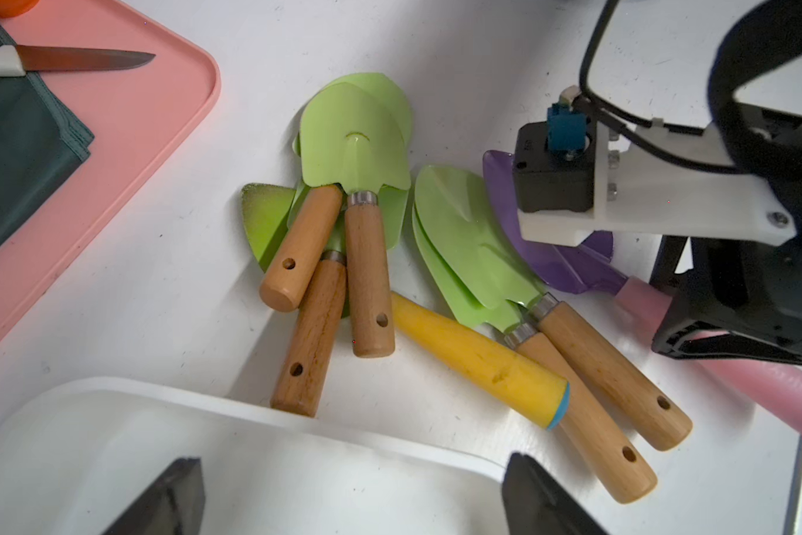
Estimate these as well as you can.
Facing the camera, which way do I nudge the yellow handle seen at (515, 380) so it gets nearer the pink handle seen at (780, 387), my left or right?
Left.
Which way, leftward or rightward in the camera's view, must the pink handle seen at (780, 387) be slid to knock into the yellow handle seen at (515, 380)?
Leftward.
